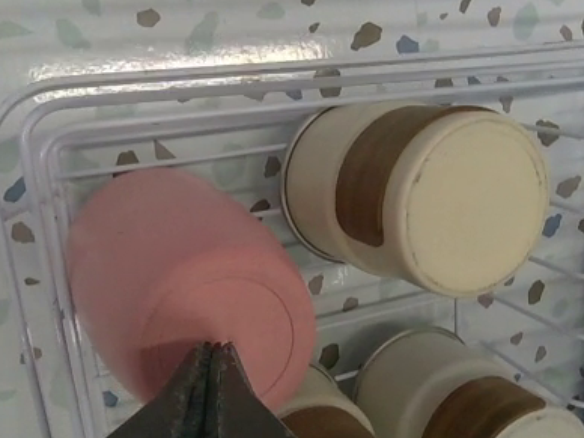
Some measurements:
1. What's the biggest dimension of the beige cup at pixel (x=426, y=196)?
Estimated 10.4 centimeters.
2. What would you say the width of the beige cup at pixel (x=426, y=196) is?
Around 6.0 centimeters across.
3. Which of the two, the beige cup at pixel (x=426, y=196) or the coral-pink cup at pixel (x=172, y=265), is further from the camera?
The beige cup is farther.
